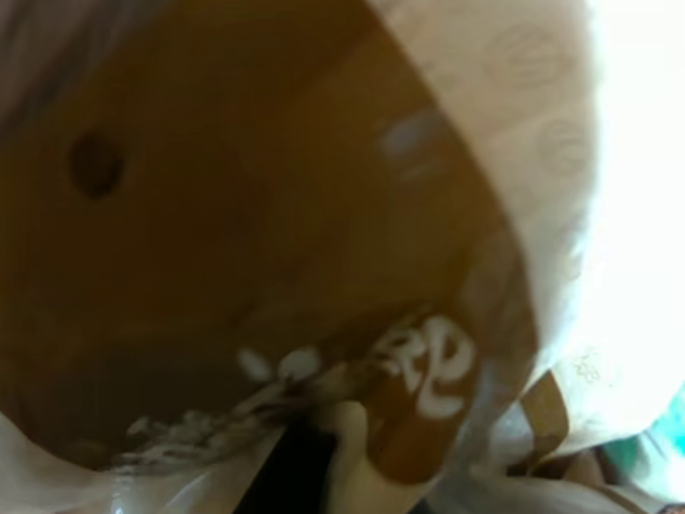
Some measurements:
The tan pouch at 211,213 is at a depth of 4 in.
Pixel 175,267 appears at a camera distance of 4 in.
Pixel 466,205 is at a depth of 3 in.
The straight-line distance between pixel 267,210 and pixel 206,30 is 1 in.
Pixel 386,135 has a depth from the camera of 3 in.
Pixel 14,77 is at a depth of 3 in.
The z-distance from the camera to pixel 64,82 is 3 in.
